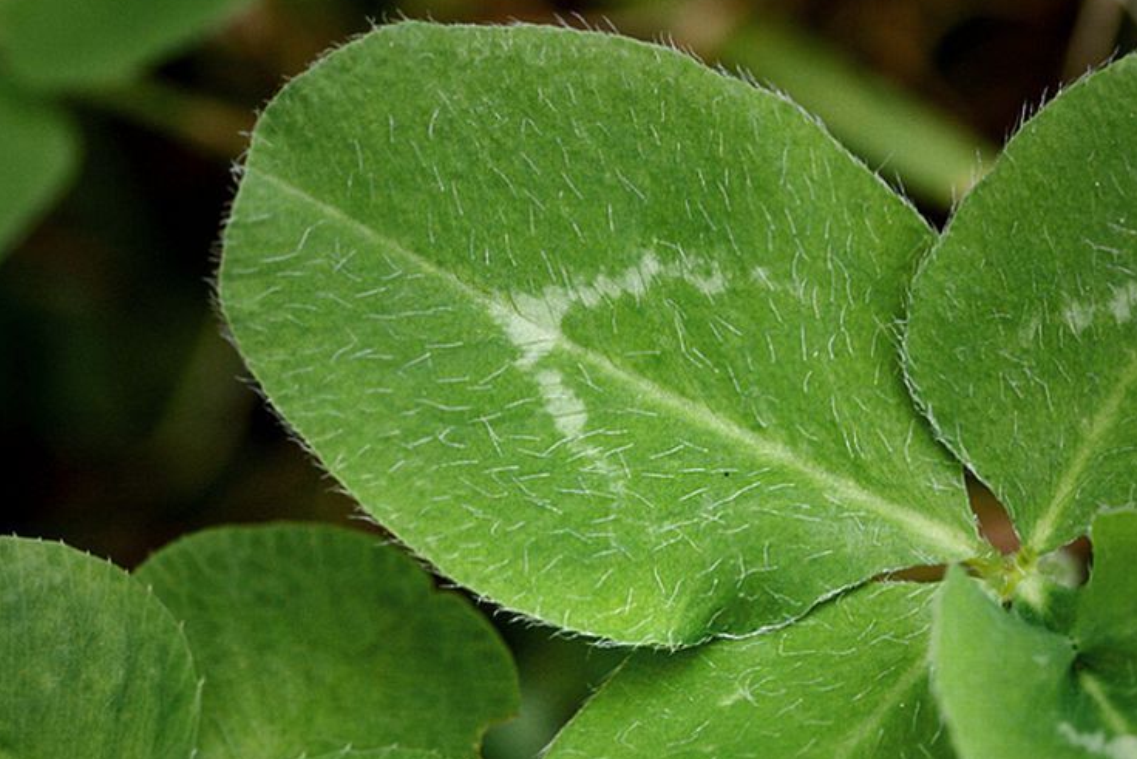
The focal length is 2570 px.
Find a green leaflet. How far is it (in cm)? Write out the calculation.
Pixel: (592, 326)
Edges: (255, 135), (974, 552)
Size in the image = sqrt((974 - 255)^2 + (552 - 135)^2) = 831 px
Actual size ≈ 2.4 cm
Depth = focal length * actual size / size in the image = 2570 * 2.4 / 831 = 7.4 cm
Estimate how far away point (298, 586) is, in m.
0.078
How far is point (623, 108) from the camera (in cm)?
7.4
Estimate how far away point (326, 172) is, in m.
0.073
